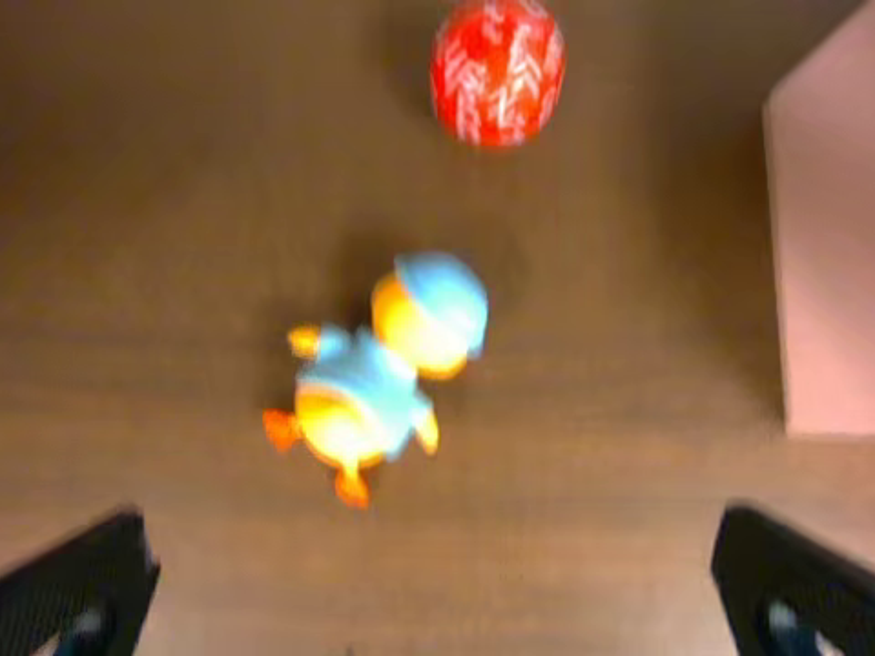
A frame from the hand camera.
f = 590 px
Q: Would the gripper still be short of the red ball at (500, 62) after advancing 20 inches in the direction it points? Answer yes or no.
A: no
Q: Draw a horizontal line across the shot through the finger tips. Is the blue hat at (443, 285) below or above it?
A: above
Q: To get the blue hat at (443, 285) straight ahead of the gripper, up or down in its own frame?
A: down
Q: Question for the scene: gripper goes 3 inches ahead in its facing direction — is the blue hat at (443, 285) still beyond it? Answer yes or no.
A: yes
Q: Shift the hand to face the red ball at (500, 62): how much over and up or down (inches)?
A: 1.1 inches right / 2.5 inches up
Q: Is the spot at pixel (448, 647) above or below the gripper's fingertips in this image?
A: below
